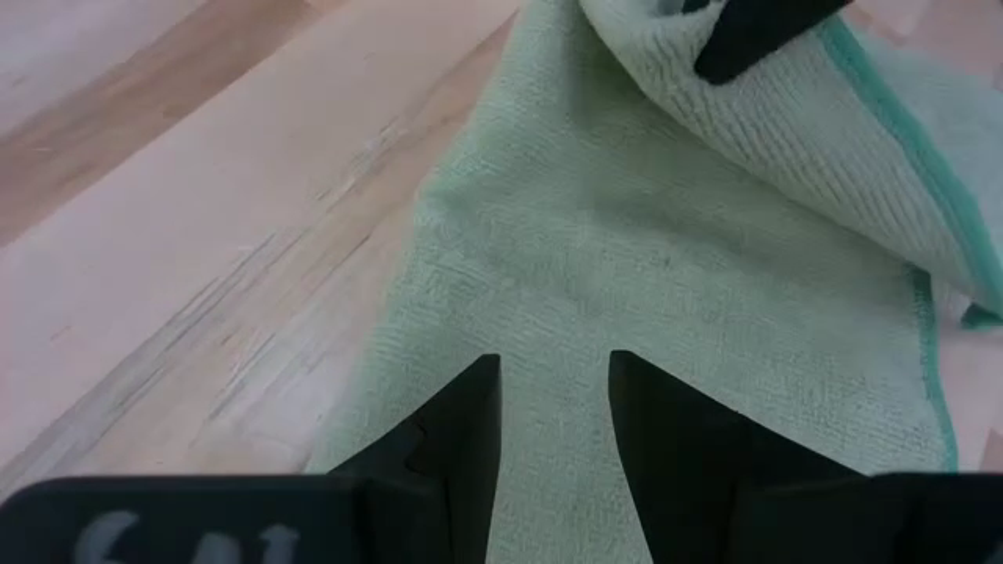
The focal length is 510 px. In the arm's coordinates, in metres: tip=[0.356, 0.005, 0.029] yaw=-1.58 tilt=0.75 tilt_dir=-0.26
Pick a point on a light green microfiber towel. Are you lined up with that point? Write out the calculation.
Light green microfiber towel: at (684, 221)
Spot straight below the gripper: (519, 398)
Offset right in the picture: about 0.054 m
Offset up in the picture: about 0.058 m
Picture right, in the arm's axes = (cos(yaw), sin(yaw)) = (cos(-1.58), sin(-1.58)) = (-0.009, -1.000)
Picture up, in the arm's axes = (-sin(yaw), cos(yaw)) = (1.000, -0.009)
Move = offset right * picture right + offset up * picture up = 0.054 * (-0.009, -1.000) + 0.058 * (1.000, -0.009) = (0.058, -0.055) m
Target = tip + move = (0.356, 0.005) + (0.058, -0.055) = (0.414, -0.050) m
Distance to move = sqrt(0.058^2 + (-0.055)^2) = 0.080 m
Lined up (within 0.02 m)? 0.080 >= 0.02, so no
